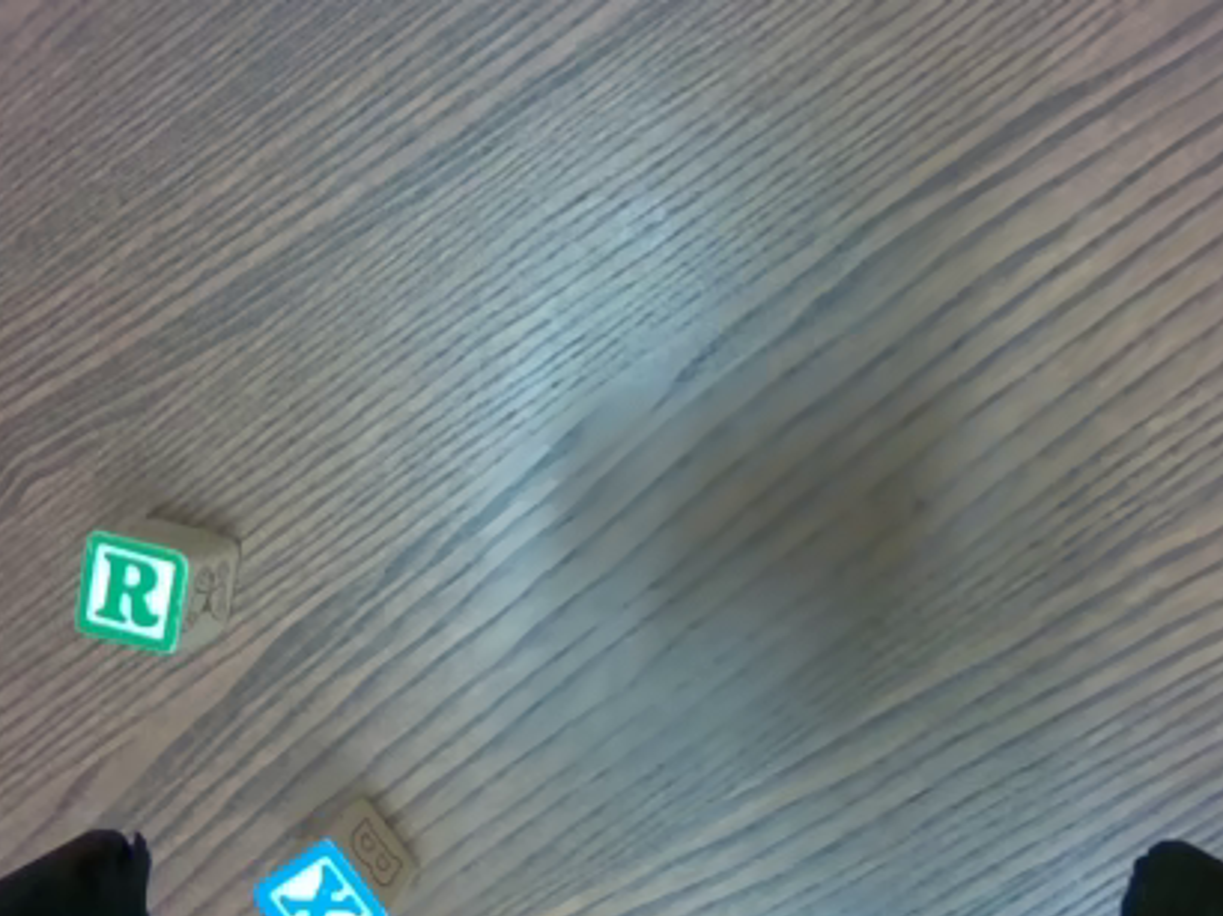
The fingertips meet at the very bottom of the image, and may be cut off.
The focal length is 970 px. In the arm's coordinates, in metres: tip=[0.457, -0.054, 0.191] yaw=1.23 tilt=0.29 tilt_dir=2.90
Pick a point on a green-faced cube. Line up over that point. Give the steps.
Green-faced cube: at (156, 565)
Spot straight below the gripper: (685, 559)
Gap right in the image ≈ -0.147 m
Gap up in the image ≈ 0.001 m
Image right, in the arm's axes = (cos(yaw), sin(yaw)) = (cos(1.23), sin(1.23)) = (0.334, 0.942)
Image up, in the arm's axes = (-sin(yaw), cos(yaw)) = (-0.942, 0.334)
Move = gap right · image right + gap up · image up = -0.147 · (0.334, 0.942) + 0.001 · (-0.942, 0.334) = (-0.050, -0.138) m
Goal = tip + move = (0.457, -0.054) + (-0.050, -0.138) = (0.407, -0.192) m
Length of the move = √((-0.050)² + (-0.138)²) = 0.147 m
Already lined up (within 0.02 m)? 0.147 ≥ 0.02, so no
